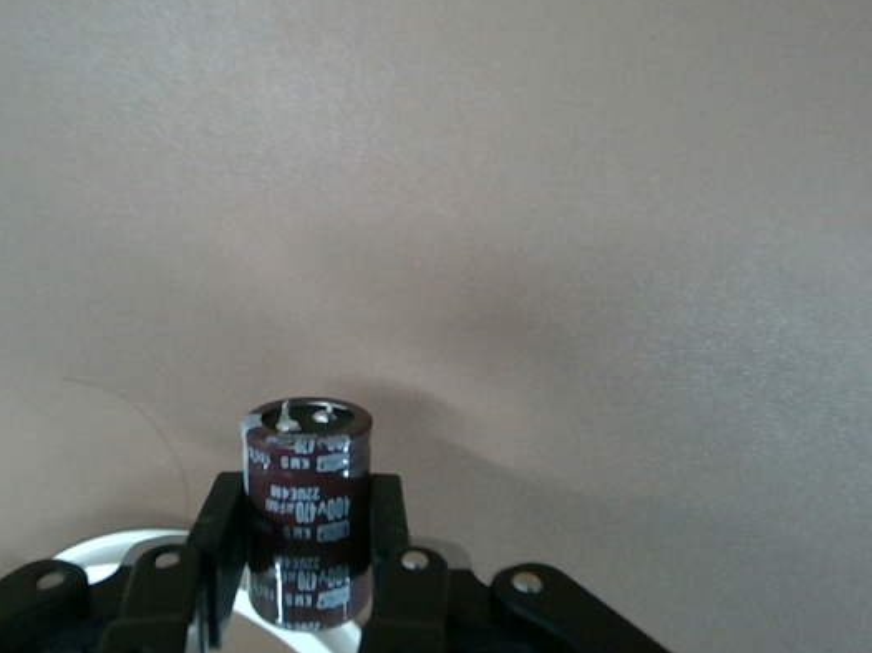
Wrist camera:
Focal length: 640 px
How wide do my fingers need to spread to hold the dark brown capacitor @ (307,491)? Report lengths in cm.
Approximately 2.7 centimeters.

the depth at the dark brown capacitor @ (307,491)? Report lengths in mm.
Approximately 138 millimeters.

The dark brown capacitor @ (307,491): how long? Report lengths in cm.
Approximately 5.1 centimeters.

